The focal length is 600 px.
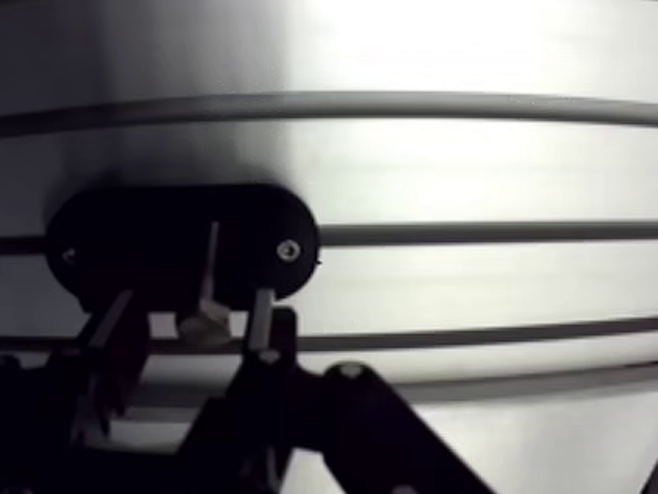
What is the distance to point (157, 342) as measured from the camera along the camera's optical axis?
24.5 cm

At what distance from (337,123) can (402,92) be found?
0.085ft

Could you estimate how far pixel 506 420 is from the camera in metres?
0.258

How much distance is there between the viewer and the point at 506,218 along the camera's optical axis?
0.222 metres

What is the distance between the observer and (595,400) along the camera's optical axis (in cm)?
25.5

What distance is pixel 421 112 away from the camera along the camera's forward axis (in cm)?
20.6

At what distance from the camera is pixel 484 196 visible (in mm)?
218

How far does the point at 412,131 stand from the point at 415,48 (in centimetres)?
2.9

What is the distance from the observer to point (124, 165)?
20.4 cm

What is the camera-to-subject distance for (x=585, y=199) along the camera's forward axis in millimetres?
220

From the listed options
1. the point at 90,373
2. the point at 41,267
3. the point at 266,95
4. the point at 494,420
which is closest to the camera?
the point at 90,373

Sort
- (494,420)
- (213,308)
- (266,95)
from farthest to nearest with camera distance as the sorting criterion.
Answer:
(494,420) → (266,95) → (213,308)

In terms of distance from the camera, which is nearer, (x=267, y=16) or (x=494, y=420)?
(x=267, y=16)

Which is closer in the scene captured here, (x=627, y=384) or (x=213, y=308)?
(x=213, y=308)

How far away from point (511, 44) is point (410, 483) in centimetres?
15.3

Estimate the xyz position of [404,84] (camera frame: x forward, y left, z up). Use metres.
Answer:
(0.196, -0.026, 0.055)

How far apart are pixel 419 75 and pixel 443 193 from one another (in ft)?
0.149

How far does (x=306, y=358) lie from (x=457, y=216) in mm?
86

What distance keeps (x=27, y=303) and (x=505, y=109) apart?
8.19 inches

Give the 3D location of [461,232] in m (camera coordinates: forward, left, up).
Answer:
(0.230, -0.052, 0.006)

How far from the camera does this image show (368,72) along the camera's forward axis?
0.193 m

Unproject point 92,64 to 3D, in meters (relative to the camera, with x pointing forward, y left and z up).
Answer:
(0.186, 0.081, 0.063)

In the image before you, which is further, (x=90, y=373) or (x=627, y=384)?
(x=627, y=384)
